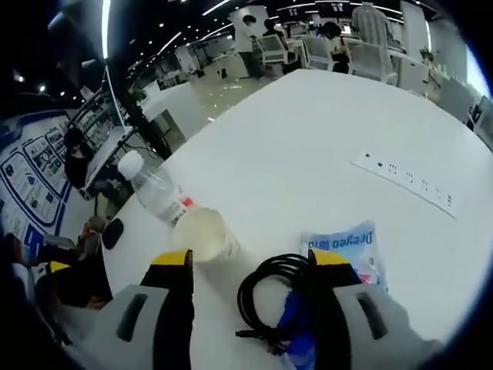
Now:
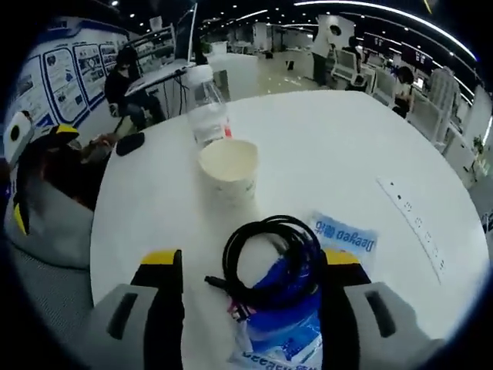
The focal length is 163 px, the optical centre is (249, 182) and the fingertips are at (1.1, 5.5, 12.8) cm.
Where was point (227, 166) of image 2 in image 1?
[201, 243]
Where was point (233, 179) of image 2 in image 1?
[212, 255]
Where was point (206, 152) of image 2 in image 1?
[177, 235]
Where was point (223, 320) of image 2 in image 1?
[268, 358]
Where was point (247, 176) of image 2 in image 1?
[223, 247]
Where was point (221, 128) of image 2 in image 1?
[178, 204]
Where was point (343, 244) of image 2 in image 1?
[341, 249]
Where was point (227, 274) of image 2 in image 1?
[251, 325]
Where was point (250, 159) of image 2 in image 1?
[218, 226]
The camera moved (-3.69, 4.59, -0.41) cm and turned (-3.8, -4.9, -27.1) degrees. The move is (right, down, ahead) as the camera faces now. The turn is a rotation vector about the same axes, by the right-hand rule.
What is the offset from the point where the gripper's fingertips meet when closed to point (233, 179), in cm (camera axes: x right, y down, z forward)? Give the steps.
In image 1: (212, 255)
Lens distortion: too large to triangulate
Depth by eye ≈ 16.5 cm
Right of the camera = (x − centre x) × depth / focal length = (233 − 249) × 16.5 / 163 = -1.6 cm
Down from the camera = (y − centre y) × depth / focal length = (179 − 182) × 16.5 / 163 = -0.3 cm
Offset = (right, down, depth) − fingertips = (-1.6, -0.3, 16.5) − (1.1, 5.5, 12.8) = (-2.7, -5.8, 3.7) cm
If I closed now, would that point be between the fingertips? no
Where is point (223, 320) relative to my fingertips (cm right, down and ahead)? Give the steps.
In image 1: (268, 358)
Lens distortion: too large to triangulate
Depth by eye ≈ 13.5 cm
Right of the camera ≈ -3.1 cm
Down from the camera ≈ 15.8 cm
Offset = (right, down, depth) − fingertips = (-3.1, 15.8, 13.5) − (1.1, 5.5, 12.8) = (-4.2, 10.3, 0.7) cm
If I closed now, would that point be between the fingertips? no
